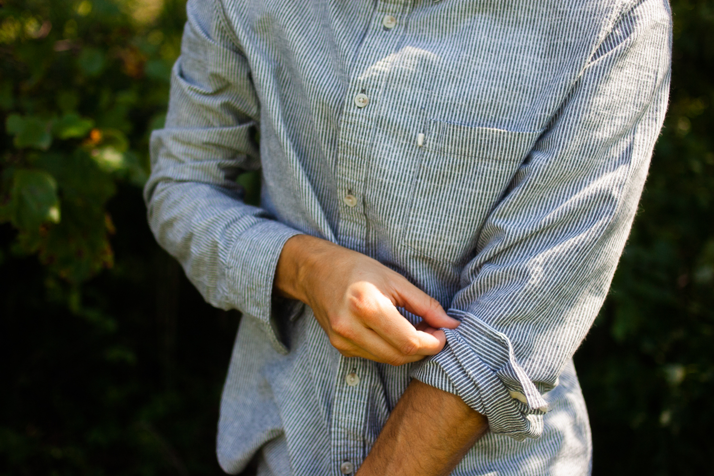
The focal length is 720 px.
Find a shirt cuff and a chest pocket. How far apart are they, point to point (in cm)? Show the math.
Shirt cuff: pixel (486, 378), depth ≈ 54.3 cm
Chest pocket: pixel (459, 185), depth ≈ 58.6 cm
Offset in the image plane ≈ 14.8 cm
Depth offset = 58.6 - 54.3 = 4.3 cm
Total distance = √(offset in the image plane² + depth offset²) = √(14.8² + 4.3²) = 15.4 cm
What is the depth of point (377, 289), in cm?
56.2
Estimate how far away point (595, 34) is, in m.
0.549
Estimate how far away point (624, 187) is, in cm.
55.0
